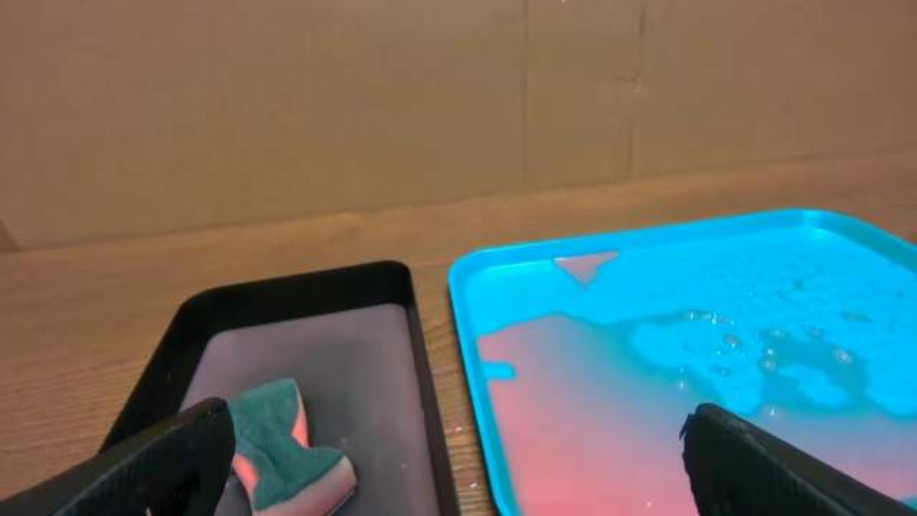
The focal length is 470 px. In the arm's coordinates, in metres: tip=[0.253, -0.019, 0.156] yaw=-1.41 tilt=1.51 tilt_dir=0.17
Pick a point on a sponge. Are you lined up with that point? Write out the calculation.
Sponge: at (297, 478)
Where the gripper would land if it went straight down: below the image
Gap right in the image ~ -0.093 m
Gap up in the image ~ 0.085 m
Image right, in the arm's axes = (cos(yaw), sin(yaw)) = (cos(-1.41), sin(-1.41)) = (0.160, -0.987)
Image up, in the arm's axes = (-sin(yaw), cos(yaw)) = (0.987, 0.160)
Move = gap right * image right + gap up * image up = -0.093 * (0.160, -0.987) + 0.085 * (0.987, 0.160) = (0.069, 0.105) m
Target = tip + move = (0.253, -0.019) + (0.069, 0.105) = (0.322, 0.086) m
Length of the move = sqrt(0.069**2 + 0.105**2) = 0.126 m
Lined up (within 0.02 m)? 0.126 >= 0.02, so no
